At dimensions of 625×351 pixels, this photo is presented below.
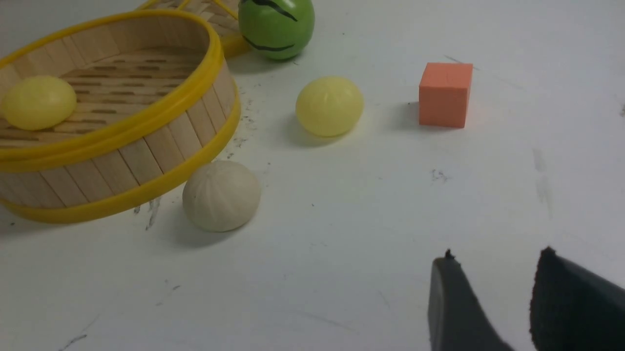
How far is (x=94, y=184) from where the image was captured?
32.0 cm

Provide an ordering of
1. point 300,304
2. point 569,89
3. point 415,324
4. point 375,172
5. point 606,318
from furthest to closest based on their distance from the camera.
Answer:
point 569,89
point 375,172
point 300,304
point 415,324
point 606,318

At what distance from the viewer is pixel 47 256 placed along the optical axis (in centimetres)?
32.3

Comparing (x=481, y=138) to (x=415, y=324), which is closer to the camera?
(x=415, y=324)

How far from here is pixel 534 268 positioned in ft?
0.82

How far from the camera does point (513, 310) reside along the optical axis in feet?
0.77

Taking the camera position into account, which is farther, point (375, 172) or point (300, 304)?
point (375, 172)

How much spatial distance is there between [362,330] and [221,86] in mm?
224

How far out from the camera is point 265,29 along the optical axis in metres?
0.42

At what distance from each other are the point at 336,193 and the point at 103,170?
16.5 centimetres

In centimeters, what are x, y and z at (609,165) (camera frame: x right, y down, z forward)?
(18.8, -1.2, 29.1)

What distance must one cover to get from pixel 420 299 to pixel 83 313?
209 mm

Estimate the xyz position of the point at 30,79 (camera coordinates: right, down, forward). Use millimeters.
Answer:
(-255, -91, 389)

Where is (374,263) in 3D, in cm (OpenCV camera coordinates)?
(3.2, 4.9, 27.0)

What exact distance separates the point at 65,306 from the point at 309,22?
31.8 centimetres

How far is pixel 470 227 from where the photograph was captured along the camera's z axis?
0.28 m

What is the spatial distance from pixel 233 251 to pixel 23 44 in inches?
21.53

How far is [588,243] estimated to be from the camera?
0.835 ft

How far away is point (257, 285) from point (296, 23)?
26.0cm

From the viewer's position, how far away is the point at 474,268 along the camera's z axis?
0.26m

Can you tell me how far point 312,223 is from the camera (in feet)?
0.98

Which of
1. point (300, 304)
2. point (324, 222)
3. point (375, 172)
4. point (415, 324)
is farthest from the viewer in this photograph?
point (375, 172)
